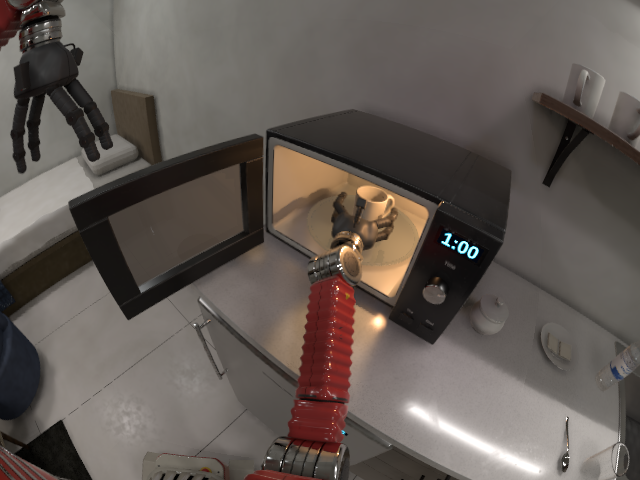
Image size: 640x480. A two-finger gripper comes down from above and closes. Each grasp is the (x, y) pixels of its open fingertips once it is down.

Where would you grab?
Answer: [[478, 297], [507, 322]]

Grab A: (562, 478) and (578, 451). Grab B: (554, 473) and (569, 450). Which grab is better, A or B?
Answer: B

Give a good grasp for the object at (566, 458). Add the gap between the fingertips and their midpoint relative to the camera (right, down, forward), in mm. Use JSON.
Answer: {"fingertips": [[555, 477], [568, 448]], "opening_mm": 79, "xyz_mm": [492, 451, 285]}

